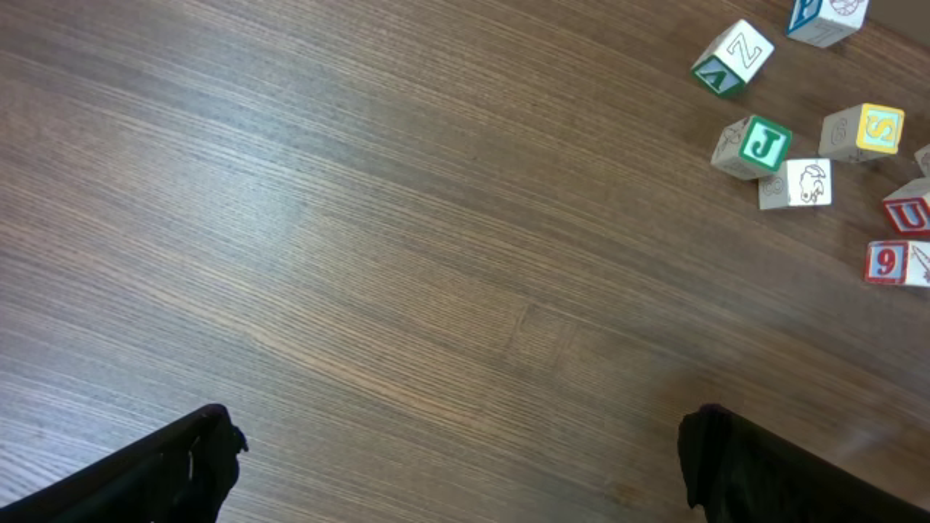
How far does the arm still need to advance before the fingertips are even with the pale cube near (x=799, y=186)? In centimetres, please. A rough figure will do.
About 23 cm along the axis.
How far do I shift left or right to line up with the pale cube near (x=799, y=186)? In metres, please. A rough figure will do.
Estimate: 0.22 m to the right.
